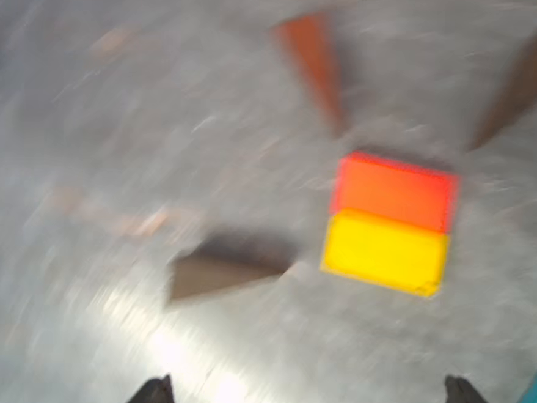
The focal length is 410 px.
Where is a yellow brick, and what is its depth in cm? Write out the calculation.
Position in the image: (385, 252)
Edges: (326, 236), (442, 267)
Apparent size = sqrt((442 - 326)**2 + (267 - 236)**2) = 120 px
Real size ~ 6.1 cm
Depth = focal length * real size / apparent size = 410 * 6.1 / 120 = 20.8 cm
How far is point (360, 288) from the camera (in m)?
0.231
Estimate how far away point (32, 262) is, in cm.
26.5
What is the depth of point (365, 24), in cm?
24.1
